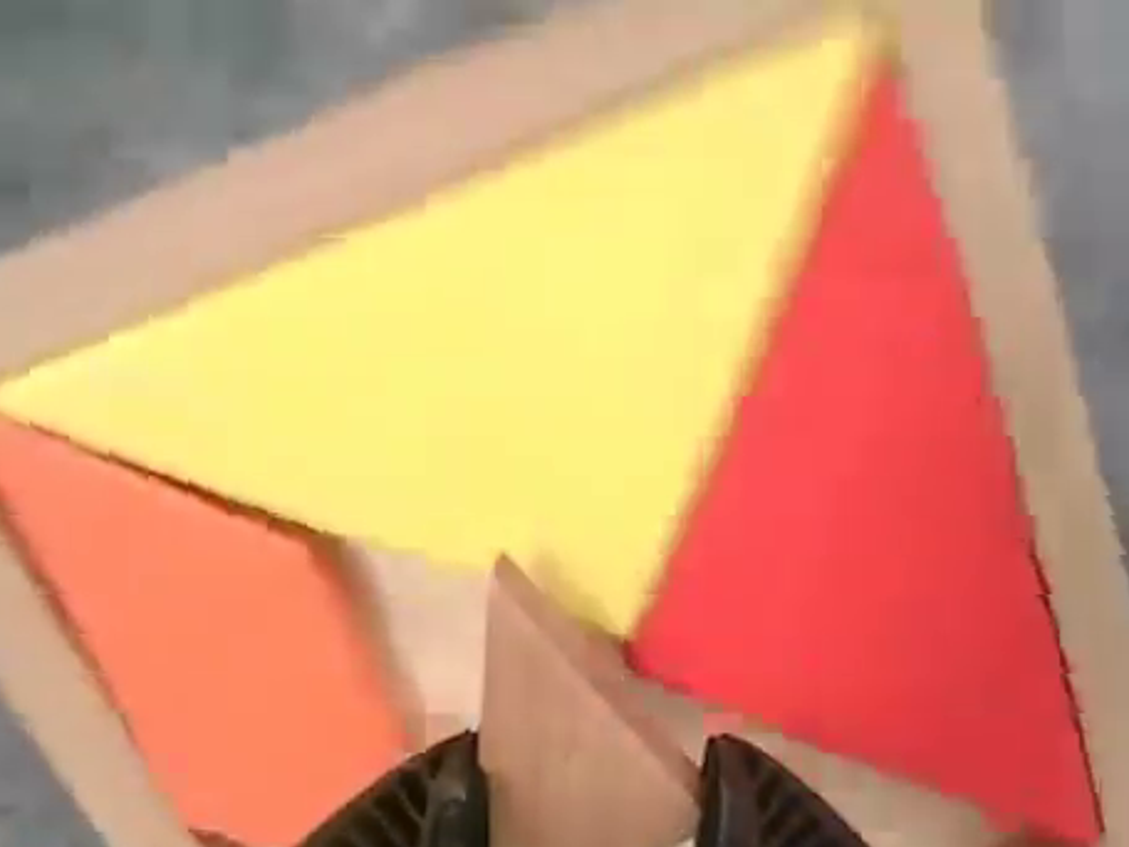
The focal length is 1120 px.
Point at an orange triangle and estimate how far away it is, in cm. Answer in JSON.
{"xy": [179, 620], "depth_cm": 11.8}
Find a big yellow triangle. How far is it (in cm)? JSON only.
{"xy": [476, 397], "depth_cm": 11.6}
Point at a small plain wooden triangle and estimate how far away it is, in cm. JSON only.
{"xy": [565, 741], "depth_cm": 11.3}
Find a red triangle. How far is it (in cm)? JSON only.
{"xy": [872, 573], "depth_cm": 13.0}
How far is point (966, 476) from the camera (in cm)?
12.8
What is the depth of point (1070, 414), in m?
0.129
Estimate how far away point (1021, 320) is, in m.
0.125
